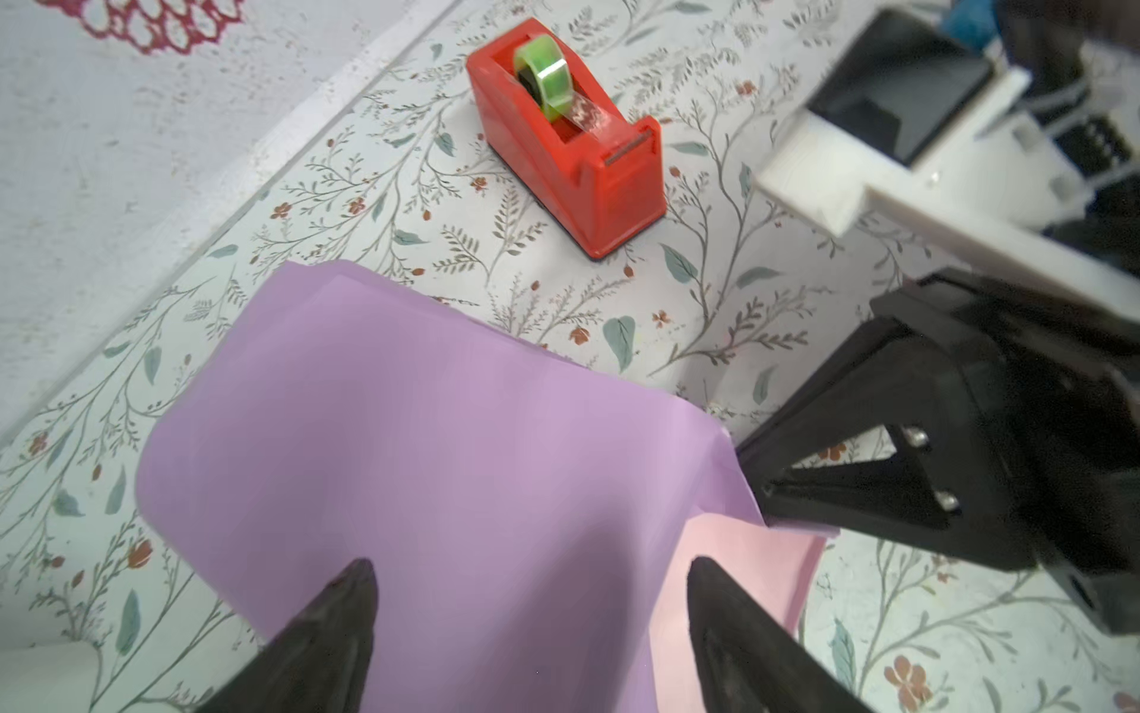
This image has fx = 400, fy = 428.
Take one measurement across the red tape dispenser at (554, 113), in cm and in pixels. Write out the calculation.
True size ≈ 15.6 cm
Edges: (491, 42), (652, 222)
Size in the image = √((652 − 491)² + (222 − 42)²) = 241 px
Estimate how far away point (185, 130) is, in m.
0.334
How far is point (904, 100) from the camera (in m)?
0.095
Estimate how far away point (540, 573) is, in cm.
12.6
